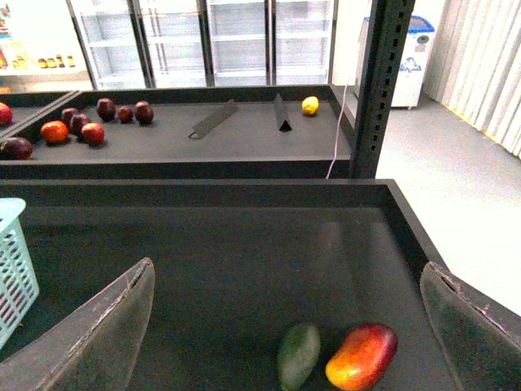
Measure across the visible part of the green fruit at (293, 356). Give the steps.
Actual size: about 5.7 cm
Opposite edges: (278, 356), (318, 356)
Size in the image = 318 - 278 = 40 px
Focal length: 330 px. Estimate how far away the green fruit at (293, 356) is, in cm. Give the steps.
Depth = focal length * actual size / size in the image = 330 * 5.7 / 40 = 47.0 cm
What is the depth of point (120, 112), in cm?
132.6
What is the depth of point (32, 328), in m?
0.527
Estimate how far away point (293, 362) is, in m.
0.441
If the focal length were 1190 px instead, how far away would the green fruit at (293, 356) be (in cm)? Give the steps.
Depth = focal length * actual size / size in the image = 1190 * 5.7 / 40 = 169.6 cm
